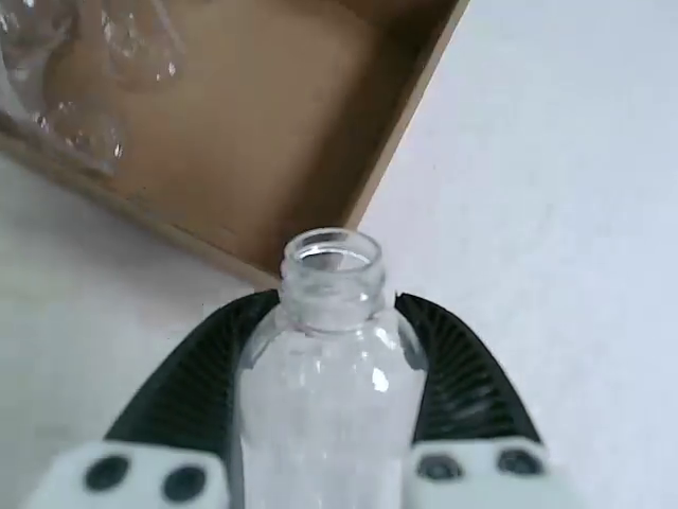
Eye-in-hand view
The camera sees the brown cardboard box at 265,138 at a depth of 241 millimetres.
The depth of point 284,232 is 231 millimetres.
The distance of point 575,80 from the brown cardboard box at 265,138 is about 200 millimetres.
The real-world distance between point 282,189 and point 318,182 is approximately 19 millimetres.
